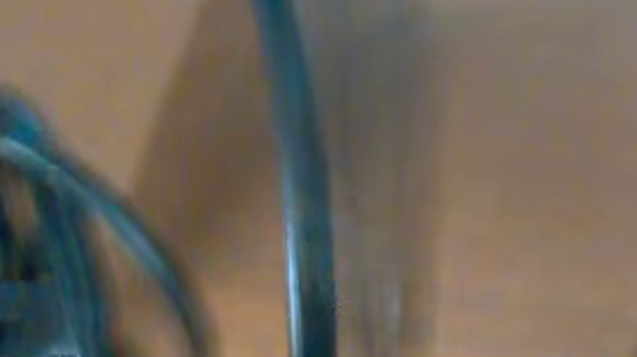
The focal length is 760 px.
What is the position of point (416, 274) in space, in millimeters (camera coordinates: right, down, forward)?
(71, 69, 544)

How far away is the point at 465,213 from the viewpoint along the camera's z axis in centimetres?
53.0

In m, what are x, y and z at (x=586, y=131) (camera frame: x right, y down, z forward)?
(0.172, -0.030, 0.478)

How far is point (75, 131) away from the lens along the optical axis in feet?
3.124

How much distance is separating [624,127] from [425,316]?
0.597ft

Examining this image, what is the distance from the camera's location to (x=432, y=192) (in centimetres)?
56.2

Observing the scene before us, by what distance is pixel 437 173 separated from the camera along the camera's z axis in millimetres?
567

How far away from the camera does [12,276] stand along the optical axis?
20.9cm

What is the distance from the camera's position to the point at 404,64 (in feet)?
2.122

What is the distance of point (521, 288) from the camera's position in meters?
0.472

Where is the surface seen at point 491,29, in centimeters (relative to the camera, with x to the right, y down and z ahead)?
(13.4, -11.6, 58.1)

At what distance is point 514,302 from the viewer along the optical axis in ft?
1.545

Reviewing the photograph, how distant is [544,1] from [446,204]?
0.543 ft

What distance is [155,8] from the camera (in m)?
1.011

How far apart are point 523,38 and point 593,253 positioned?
18.4cm

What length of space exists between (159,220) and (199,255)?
0.118 metres
